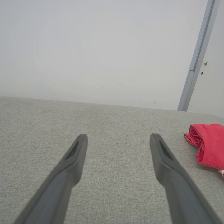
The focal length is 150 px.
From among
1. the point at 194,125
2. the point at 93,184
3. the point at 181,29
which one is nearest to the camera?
the point at 93,184

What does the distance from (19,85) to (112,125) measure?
1.640 ft

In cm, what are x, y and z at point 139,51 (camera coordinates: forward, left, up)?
(57.0, -10.2, 22.6)

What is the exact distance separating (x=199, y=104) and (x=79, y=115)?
23.79 inches

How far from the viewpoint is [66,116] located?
368 mm

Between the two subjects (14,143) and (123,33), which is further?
(123,33)

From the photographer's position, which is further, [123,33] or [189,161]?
[123,33]

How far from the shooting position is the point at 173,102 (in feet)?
2.18

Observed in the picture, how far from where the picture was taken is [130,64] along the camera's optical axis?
0.59 m

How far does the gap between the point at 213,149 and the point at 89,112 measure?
276 mm

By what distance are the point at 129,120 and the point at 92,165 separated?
0.525 feet

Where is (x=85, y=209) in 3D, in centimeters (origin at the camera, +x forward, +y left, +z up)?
(19.2, 3.3, -12.3)

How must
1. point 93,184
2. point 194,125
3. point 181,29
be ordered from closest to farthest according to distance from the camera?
point 93,184
point 194,125
point 181,29

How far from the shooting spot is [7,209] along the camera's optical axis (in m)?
0.19

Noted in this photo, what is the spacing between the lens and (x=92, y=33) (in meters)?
0.54

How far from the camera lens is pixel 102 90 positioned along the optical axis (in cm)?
64.3

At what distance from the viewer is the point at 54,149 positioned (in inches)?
10.60

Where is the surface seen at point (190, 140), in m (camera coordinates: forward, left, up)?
(0.307, -0.160, -0.058)

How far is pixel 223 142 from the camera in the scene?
0.26 metres

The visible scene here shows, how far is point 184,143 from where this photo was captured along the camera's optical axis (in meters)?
0.31

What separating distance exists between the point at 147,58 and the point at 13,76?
54.0cm

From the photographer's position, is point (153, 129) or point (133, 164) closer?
point (133, 164)

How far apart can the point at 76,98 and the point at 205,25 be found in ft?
1.89
